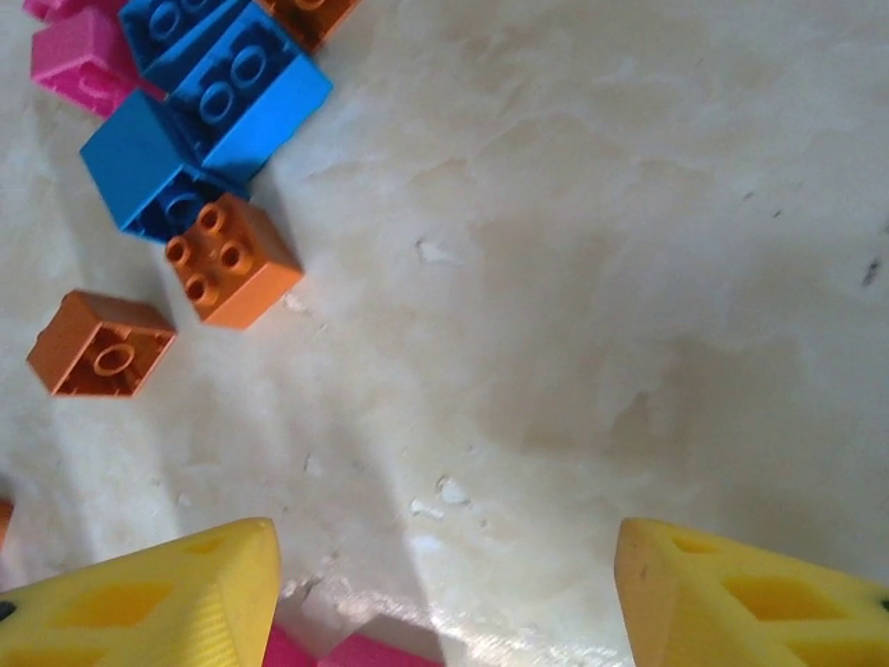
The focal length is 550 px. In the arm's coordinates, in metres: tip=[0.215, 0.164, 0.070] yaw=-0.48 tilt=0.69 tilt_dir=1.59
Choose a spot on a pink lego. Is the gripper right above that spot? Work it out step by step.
Pink lego: pixel (81, 61)
Where the gripper would land: (530, 495)
Error right in the picture: about -0.149 m
Error up in the picture: about 0.147 m
Picture right, in the arm's axes = (cos(yaw), sin(yaw)) = (cos(-0.48), sin(-0.48)) = (0.887, -0.462)
Picture up, in the arm's axes = (-sin(yaw), cos(yaw)) = (0.462, 0.887)
Move = error right * picture right + error up * picture up = -0.149 * (0.887, -0.462) + 0.147 * (0.462, 0.887) = (-0.064, 0.199) m
New position = tip + move = (0.215, 0.164) + (-0.064, 0.199) = (0.151, 0.363) m
Length of the move = sqrt((-0.064)^2 + 0.199^2) = 0.209 m
Lined up (within 0.02 m)? 0.209 >= 0.02, so no
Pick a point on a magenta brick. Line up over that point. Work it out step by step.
Magenta brick: pixel (279, 645)
Where the gripper would land: (530, 495)
Error right in the picture: about -0.079 m
Error up in the picture: about -0.049 m
Picture right, in the arm's axes = (cos(yaw), sin(yaw)) = (cos(-0.48), sin(-0.48)) = (0.887, -0.462)
Picture up, in the arm's axes = (-sin(yaw), cos(yaw)) = (0.462, 0.887)
Move = error right * picture right + error up * picture up = -0.079 * (0.887, -0.462) + (-0.049) * (0.462, 0.887) = (-0.093, -0.007) m
New position = tip + move = (0.215, 0.164) + (-0.093, -0.007) = (0.122, 0.157) m
Length of the move = sqrt((-0.093)^2 + (-0.007)^2) = 0.093 m
Lined up already (within 0.02 m)? 0.093 >= 0.02, so no
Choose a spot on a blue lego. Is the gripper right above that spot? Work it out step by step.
Blue lego: pixel (153, 184)
Where the gripper would land: (530, 495)
Error right in the picture: about -0.110 m
Error up in the picture: about 0.095 m
Picture right, in the arm's axes = (cos(yaw), sin(yaw)) = (cos(-0.48), sin(-0.48)) = (0.887, -0.462)
Picture up, in the arm's axes = (-sin(yaw), cos(yaw)) = (0.462, 0.887)
Move = error right * picture right + error up * picture up = -0.110 * (0.887, -0.462) + 0.095 * (0.462, 0.887) = (-0.054, 0.135) m
New position = tip + move = (0.215, 0.164) + (-0.054, 0.135) = (0.161, 0.299) m
Length of the move = sqrt((-0.054)^2 + 0.135^2) = 0.145 m
Lined up (within 0.02 m)? 0.145 >= 0.02, so no
